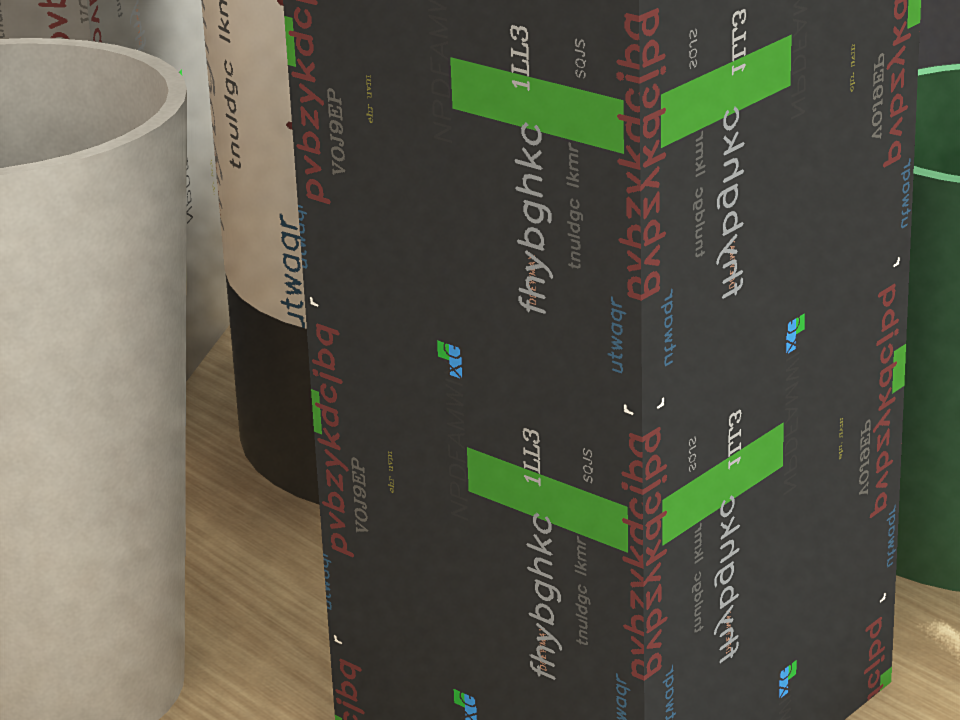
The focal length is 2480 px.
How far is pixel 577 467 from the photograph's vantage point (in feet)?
1.22

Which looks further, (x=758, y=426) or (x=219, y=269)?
(x=219, y=269)

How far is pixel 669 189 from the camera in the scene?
34.8cm

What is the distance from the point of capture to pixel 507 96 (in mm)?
353

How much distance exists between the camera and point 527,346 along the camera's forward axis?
0.37 metres

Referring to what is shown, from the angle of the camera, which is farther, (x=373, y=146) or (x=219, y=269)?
(x=219, y=269)

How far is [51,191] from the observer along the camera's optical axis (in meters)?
0.38

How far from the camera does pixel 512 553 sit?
1.269ft

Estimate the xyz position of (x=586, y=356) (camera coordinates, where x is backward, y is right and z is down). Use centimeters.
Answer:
(-36.1, 1.5, -0.1)

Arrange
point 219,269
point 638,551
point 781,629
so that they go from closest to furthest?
point 638,551, point 781,629, point 219,269

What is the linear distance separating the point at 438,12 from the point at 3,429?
3.98 inches

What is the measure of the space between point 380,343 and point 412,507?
28 mm

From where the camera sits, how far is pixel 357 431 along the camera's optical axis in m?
0.40

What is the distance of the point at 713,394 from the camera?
37.1cm

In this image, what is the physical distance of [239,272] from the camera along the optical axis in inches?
19.83

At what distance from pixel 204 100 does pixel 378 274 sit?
18.8 centimetres

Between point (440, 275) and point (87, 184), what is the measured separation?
0.185 feet

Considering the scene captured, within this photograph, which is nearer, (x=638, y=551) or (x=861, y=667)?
(x=638, y=551)

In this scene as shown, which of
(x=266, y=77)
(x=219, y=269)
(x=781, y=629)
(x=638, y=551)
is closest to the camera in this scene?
(x=638, y=551)

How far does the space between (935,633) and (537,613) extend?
103 mm

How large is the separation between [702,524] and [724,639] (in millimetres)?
24

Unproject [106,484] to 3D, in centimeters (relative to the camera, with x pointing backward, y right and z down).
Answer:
(-40.8, -6.2, 2.1)

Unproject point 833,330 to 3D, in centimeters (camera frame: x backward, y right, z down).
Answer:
(-39.3, 5.6, -0.5)
